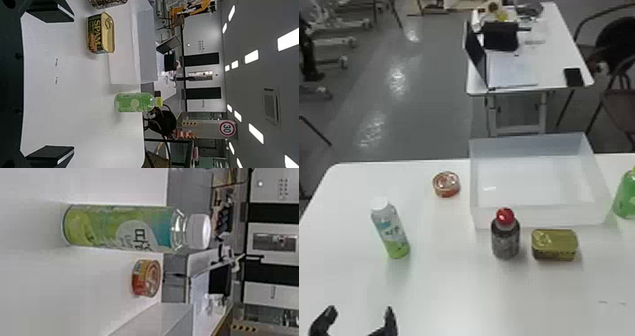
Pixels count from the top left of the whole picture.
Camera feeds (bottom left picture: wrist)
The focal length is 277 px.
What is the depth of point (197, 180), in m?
3.975
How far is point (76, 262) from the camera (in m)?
0.371
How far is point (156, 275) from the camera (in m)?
0.560
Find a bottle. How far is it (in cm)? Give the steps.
Position in the image: (121, 227)
Endpoints: (62, 227), (210, 230)
Size in pixels = sqrt((210 - 62)^2 + (230 - 227)^2) = 148 px
Actual size: about 18.1 cm
Distance from the camera = focal length * actual size / size in pixels = 277 * 18.1 / 148 = 33.9 cm
